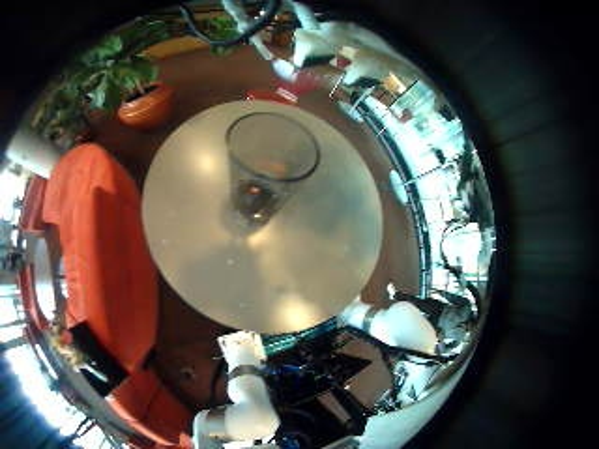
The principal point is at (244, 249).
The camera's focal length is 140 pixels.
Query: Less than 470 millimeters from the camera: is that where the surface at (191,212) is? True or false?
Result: True
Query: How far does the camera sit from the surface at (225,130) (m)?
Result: 0.394 meters
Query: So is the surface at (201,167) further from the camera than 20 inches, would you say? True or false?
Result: False
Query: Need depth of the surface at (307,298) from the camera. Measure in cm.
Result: 38.1 centimeters
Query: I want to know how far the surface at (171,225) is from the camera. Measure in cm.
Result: 36.2 centimeters
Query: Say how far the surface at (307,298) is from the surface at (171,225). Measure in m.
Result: 0.448 meters
